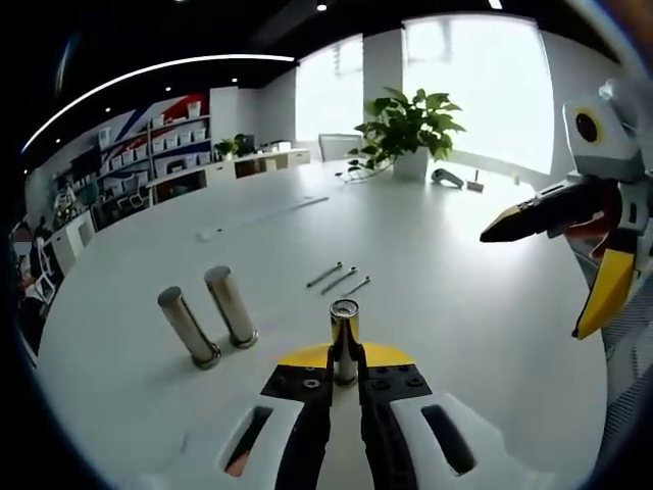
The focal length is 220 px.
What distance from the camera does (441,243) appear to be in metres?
0.296

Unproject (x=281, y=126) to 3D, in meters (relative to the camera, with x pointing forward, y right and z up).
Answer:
(4.077, -1.298, 2.722)

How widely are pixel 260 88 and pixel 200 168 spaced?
369.3 centimetres

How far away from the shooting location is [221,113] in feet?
12.294

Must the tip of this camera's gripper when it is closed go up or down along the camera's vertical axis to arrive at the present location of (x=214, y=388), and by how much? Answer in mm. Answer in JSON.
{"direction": "down", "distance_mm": 39}

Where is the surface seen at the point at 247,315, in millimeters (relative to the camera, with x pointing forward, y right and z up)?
(147, -70, -50)

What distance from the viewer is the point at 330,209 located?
1.403 ft

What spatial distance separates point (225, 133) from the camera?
4.000m

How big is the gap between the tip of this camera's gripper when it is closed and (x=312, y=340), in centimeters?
4.9

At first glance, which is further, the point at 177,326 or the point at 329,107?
the point at 329,107

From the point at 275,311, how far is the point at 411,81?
2955 millimetres

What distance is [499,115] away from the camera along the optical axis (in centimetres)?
146.7

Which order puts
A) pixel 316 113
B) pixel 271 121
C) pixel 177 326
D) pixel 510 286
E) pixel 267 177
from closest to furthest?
1. pixel 177 326
2. pixel 510 286
3. pixel 267 177
4. pixel 316 113
5. pixel 271 121

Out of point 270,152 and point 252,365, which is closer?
point 252,365

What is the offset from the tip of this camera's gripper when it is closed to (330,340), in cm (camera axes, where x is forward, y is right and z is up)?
(4.1, -1.1, -1.1)

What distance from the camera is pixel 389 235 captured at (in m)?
0.321

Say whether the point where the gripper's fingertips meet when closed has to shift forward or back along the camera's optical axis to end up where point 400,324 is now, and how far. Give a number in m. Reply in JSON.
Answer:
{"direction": "forward", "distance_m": 0.054}

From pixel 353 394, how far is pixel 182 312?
12.0cm

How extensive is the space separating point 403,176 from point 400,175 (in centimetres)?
1.2

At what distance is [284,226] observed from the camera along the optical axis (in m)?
0.356

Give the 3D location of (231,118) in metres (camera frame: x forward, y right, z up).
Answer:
(3.944, -2.573, 3.089)

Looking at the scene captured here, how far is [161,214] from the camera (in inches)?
19.13

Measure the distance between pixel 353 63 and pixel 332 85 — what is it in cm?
56.5

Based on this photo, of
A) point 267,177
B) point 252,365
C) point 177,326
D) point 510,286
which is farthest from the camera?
point 267,177

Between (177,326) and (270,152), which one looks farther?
(270,152)

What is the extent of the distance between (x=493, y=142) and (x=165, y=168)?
5.584m

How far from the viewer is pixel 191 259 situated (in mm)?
260
